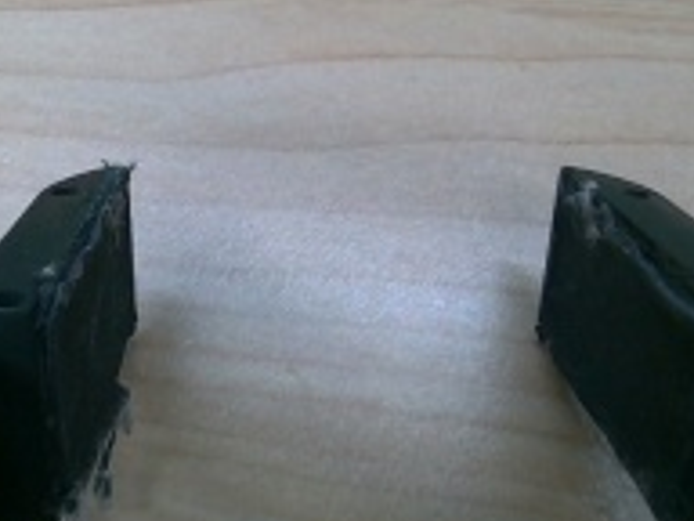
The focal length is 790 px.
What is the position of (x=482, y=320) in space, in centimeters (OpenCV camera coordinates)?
(1.8, 0.8, 11.2)

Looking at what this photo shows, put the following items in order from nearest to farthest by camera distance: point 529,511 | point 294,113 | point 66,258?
point 66,258
point 529,511
point 294,113

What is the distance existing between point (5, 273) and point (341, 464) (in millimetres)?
53

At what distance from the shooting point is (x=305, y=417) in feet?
0.347

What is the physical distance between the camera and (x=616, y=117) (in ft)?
0.415

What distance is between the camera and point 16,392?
0.065 metres

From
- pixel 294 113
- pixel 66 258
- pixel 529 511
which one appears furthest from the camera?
pixel 294 113

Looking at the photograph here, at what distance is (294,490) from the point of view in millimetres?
102

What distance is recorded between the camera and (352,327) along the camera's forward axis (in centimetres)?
11.1

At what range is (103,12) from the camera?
5.15 inches

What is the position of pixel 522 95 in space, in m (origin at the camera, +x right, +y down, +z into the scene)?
(0.028, -0.027, 0.128)

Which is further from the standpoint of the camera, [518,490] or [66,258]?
[518,490]

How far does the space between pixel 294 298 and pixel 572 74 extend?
2.34 inches

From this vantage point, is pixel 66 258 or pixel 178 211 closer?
pixel 66 258

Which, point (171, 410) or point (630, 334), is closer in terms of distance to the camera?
point (630, 334)

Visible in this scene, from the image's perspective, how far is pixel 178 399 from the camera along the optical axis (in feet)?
0.347

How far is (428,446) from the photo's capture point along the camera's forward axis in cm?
10.5

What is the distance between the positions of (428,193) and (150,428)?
0.053 metres

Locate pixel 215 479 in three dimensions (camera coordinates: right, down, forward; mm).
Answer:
(-17, 28, 102)

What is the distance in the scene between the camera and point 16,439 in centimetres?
6.7

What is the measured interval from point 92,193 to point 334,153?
1.84 inches

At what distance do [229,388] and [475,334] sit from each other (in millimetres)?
34

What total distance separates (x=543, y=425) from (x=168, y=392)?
50 millimetres
